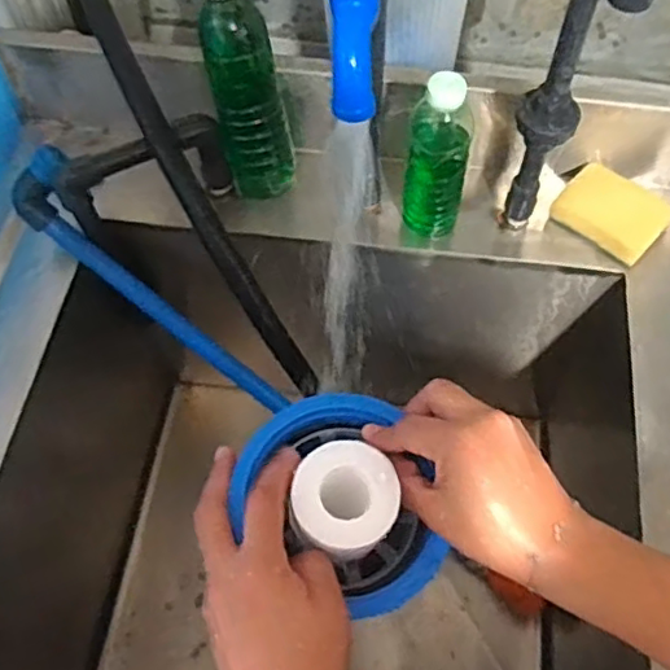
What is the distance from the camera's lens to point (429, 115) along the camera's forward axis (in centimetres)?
60.2

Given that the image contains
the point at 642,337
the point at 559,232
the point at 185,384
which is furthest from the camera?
the point at 185,384

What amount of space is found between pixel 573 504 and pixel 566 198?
395mm

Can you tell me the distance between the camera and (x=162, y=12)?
0.833 meters

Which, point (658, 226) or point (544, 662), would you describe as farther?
point (544, 662)

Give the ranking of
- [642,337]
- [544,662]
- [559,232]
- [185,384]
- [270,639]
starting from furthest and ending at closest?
[185,384], [544,662], [559,232], [642,337], [270,639]

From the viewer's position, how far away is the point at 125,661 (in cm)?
84.4

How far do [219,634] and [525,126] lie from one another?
450mm

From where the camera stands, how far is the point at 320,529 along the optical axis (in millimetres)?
392

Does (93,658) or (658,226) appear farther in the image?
(93,658)

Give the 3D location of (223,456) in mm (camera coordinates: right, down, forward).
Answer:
(-64, 72, 432)

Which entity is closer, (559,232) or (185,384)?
(559,232)

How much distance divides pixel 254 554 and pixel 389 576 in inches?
3.62

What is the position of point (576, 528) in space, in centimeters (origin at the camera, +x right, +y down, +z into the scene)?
(13.0, 10.4, 37.3)

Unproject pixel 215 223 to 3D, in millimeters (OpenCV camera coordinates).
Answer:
(-104, -99, 661)

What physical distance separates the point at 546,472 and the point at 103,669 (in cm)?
65.4

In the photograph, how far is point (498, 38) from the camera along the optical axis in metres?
0.783

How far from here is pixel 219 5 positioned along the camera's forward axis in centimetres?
61.4

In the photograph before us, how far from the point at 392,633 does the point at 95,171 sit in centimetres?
60.8

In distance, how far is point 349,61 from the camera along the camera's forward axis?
1.071 feet

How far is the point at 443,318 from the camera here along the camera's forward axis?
78.0 cm

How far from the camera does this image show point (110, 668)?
32.86 inches

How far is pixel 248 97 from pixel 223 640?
467 mm
